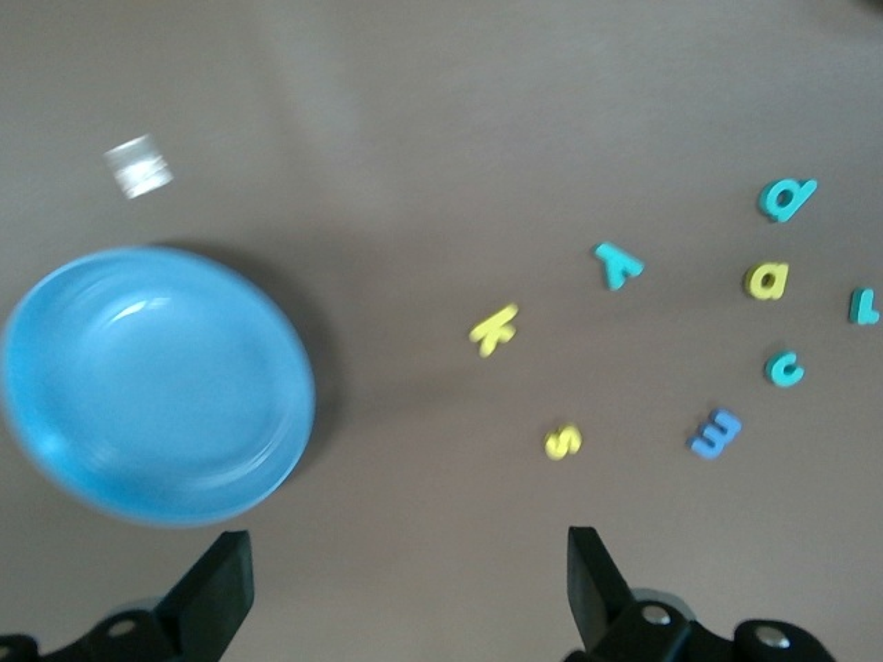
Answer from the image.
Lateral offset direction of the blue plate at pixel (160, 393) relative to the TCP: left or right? Left!
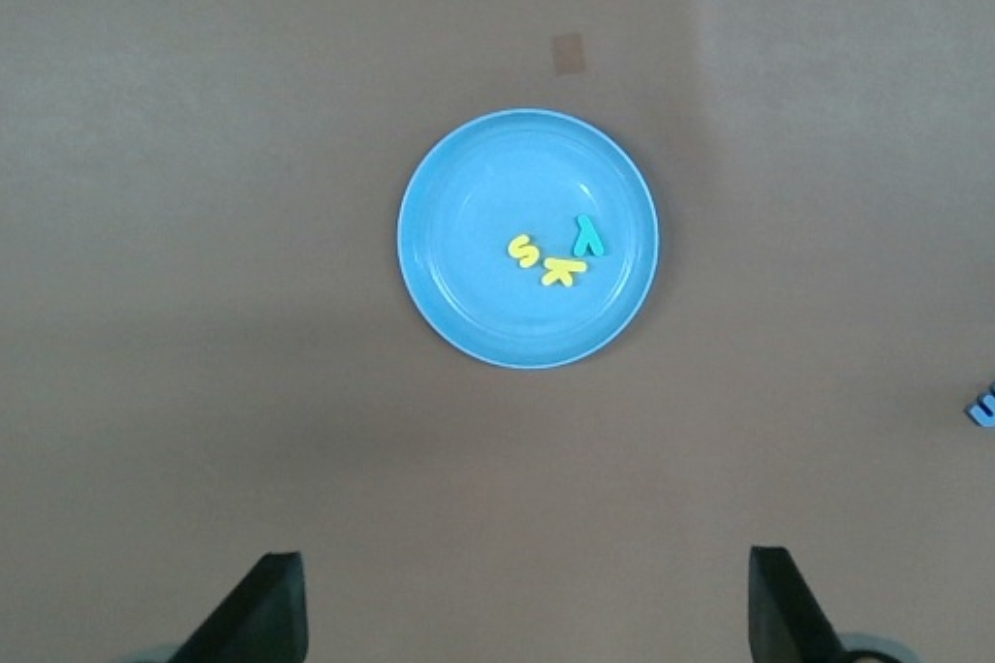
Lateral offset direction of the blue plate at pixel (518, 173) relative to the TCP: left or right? Left!
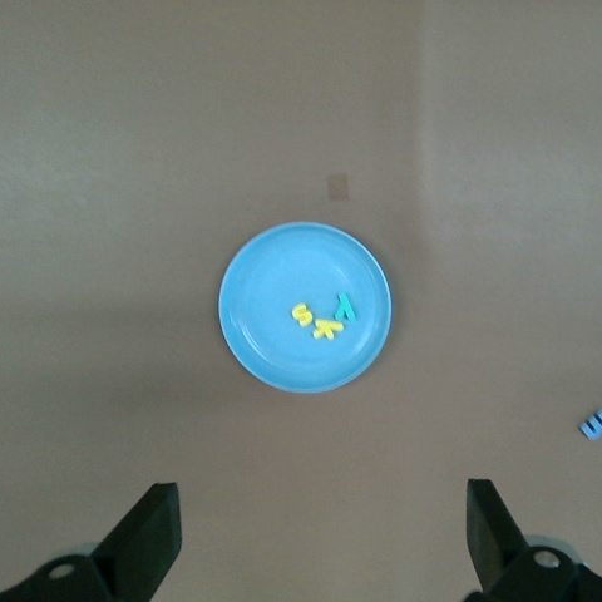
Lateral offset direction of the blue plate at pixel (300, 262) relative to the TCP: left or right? Left!
